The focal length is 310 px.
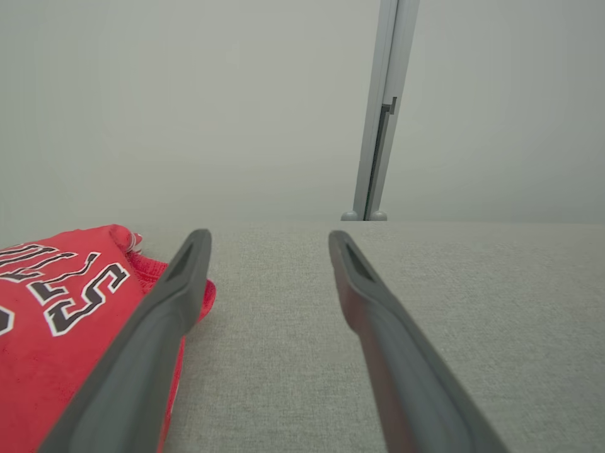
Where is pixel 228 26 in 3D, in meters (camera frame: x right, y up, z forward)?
(-0.136, 0.370, 0.545)

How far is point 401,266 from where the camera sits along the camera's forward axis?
1.145ft

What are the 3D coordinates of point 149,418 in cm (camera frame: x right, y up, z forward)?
(-3.0, -3.8, 5.9)

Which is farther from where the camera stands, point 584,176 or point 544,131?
point 584,176

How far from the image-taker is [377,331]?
72 mm

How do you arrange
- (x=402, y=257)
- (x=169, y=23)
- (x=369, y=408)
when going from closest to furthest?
(x=369, y=408), (x=402, y=257), (x=169, y=23)

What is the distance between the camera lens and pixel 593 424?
20.7 centimetres

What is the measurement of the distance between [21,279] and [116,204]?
57.6 centimetres

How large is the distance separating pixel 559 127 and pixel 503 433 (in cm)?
71.8

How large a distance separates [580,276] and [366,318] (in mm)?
393

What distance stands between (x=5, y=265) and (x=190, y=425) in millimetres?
185

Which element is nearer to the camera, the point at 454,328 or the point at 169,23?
the point at 454,328

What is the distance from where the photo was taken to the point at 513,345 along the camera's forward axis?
0.259 meters

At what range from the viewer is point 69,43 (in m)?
0.536

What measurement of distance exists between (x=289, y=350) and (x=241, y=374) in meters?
0.041

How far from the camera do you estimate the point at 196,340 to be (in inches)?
9.86

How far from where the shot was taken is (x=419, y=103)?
0.639m

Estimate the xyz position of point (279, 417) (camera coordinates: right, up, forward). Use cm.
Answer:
(-1.5, -12.5, 20.2)

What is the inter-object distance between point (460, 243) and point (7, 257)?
1.552 feet

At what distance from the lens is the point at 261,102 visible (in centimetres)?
61.5

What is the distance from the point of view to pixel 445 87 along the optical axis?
2.049 feet

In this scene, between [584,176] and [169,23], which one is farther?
[584,176]

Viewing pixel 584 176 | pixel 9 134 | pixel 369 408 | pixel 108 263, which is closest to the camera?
pixel 369 408
